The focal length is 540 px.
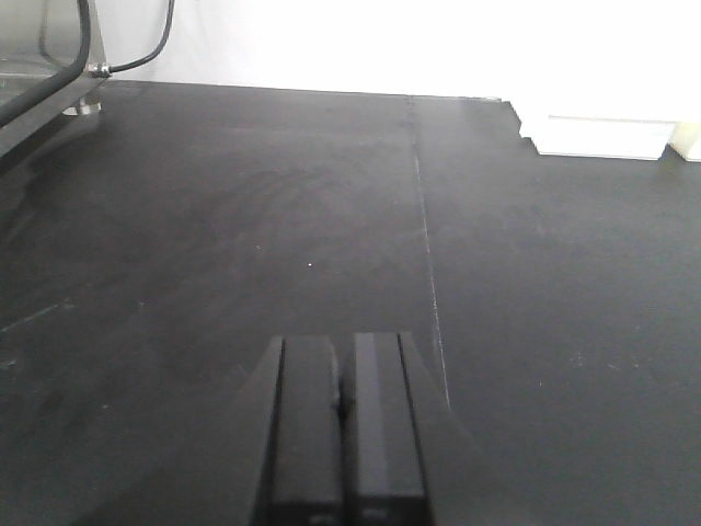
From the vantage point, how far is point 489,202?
0.507 m

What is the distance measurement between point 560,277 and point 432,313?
0.112 meters

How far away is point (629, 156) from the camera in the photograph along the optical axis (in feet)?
1.960

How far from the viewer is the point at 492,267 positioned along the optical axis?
417mm

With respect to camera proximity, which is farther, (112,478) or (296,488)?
(112,478)

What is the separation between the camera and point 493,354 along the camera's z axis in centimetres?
33.7

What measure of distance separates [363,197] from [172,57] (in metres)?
0.445

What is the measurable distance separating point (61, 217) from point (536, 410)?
0.398 metres

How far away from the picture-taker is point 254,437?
0.263ft

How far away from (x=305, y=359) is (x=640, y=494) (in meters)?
0.241

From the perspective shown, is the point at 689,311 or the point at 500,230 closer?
the point at 689,311

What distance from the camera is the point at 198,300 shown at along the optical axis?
0.373m

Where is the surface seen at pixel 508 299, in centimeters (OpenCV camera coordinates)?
(12.0, 4.3, 38.4)

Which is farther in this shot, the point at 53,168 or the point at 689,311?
the point at 53,168

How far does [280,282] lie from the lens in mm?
393

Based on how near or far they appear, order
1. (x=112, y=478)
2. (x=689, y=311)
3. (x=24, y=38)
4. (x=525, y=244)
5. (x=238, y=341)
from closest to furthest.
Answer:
(x=112, y=478) < (x=238, y=341) < (x=689, y=311) < (x=525, y=244) < (x=24, y=38)

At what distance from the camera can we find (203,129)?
64.1cm

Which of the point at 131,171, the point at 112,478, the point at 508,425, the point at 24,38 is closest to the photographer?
the point at 112,478

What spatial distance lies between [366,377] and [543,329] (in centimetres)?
29.5

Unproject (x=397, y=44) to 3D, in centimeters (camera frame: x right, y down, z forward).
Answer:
(8.1, -27.1, 75.4)

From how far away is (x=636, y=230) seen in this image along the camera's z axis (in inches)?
18.52

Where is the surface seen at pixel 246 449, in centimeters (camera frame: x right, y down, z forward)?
(-1.3, 3.0, 7.7)
